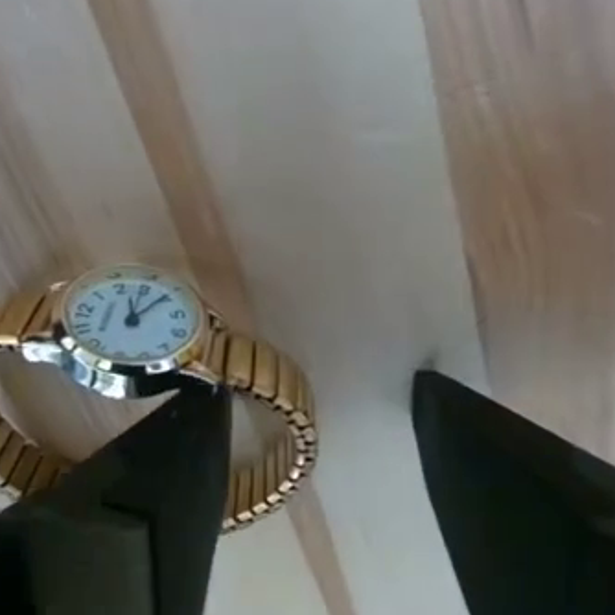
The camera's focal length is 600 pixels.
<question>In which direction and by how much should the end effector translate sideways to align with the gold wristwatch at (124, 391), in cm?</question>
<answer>3 to the left</answer>
